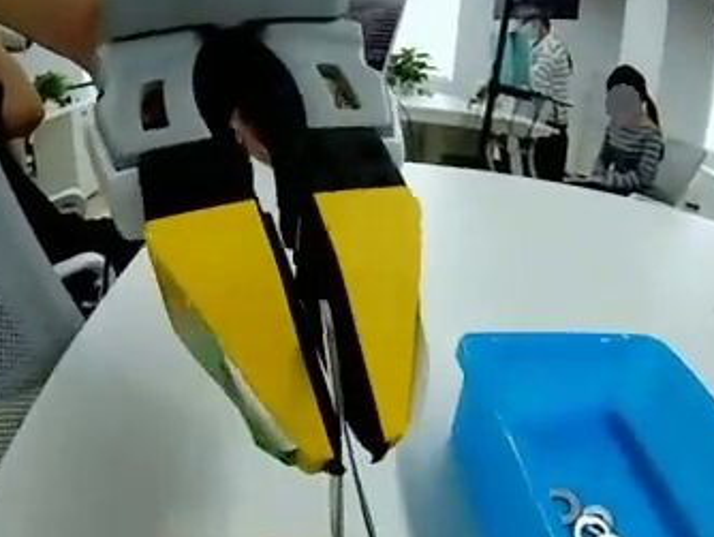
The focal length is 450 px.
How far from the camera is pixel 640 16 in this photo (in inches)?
127.85

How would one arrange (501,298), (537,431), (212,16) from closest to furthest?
1. (212,16)
2. (537,431)
3. (501,298)

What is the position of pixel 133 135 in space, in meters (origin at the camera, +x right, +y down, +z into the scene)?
(-0.048, -0.031, 0.088)

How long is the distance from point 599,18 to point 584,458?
5145mm

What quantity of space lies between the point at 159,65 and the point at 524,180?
0.736 metres

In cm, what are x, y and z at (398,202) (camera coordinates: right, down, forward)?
(0.8, -1.3, 8.8)

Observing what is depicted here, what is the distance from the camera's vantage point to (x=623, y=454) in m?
0.187

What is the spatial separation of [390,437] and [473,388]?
4.45 inches

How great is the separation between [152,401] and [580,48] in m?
5.017

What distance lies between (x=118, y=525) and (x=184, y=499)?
31mm

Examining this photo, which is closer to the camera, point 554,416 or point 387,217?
point 387,217

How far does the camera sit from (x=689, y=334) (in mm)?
314

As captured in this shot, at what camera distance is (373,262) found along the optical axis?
3.09 inches

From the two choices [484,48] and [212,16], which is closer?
[212,16]

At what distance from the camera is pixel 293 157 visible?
0.094 m

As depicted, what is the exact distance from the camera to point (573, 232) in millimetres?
515

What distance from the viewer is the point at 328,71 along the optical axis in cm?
11.9

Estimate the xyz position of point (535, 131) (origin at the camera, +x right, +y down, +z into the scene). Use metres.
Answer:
(0.908, -0.737, 2.145)

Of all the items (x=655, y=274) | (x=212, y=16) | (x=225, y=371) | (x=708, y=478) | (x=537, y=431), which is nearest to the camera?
(x=225, y=371)

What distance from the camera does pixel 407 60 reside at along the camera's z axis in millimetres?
3031

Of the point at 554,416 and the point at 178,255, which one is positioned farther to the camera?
the point at 554,416

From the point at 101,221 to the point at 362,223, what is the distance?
1.047 meters

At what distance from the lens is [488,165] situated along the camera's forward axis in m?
2.287
